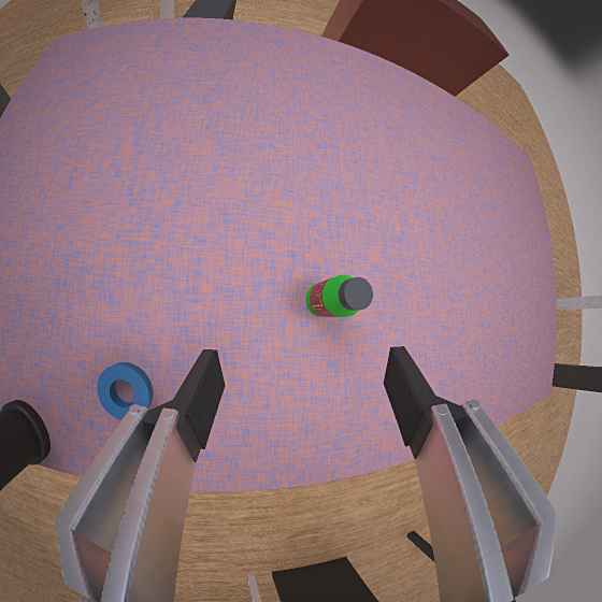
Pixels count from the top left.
Give the depth of the bottle at (339, 297) relative to the camera. (Unit: centimetres)
Answer: 24.3 cm.
Note to self: check how much farther the spot at pixel (532, 300) is from the camera than the spot at pixel (380, 332). (Unit: centimetres)
Answer: 14.9 cm.
What's the range from the camera to the spot at pixel (189, 32)? (Unit: centimetres)
Answer: 28.2 cm.
Need depth of the spot at pixel (134, 367) from the camera. (Unit: centimetres)
Answer: 24.6 cm.
Depth of the spot at pixel (326, 430) from the viewer? (Unit: centimetres)
Answer: 31.5 cm.
Can you tell me which is farther away, the spot at pixel (430, 230) or the spot at pixel (297, 197)?
Answer: The spot at pixel (430, 230).
